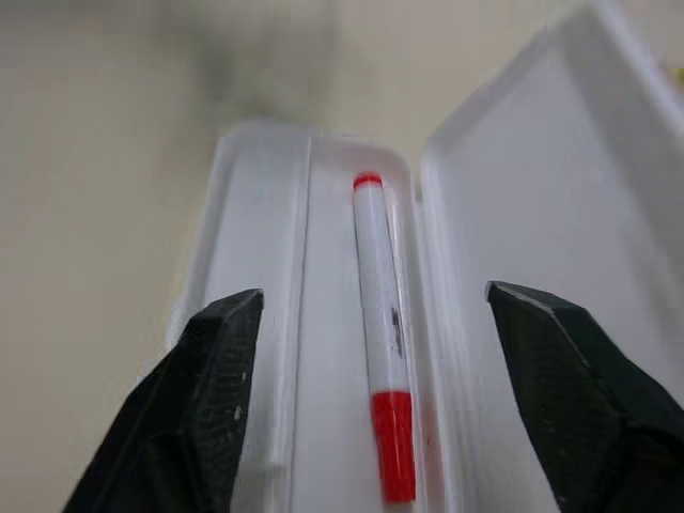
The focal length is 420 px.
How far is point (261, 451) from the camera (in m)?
0.136
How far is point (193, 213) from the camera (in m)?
0.176
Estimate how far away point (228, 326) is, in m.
0.078
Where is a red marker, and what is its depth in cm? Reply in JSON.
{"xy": [386, 352], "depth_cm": 15.8}
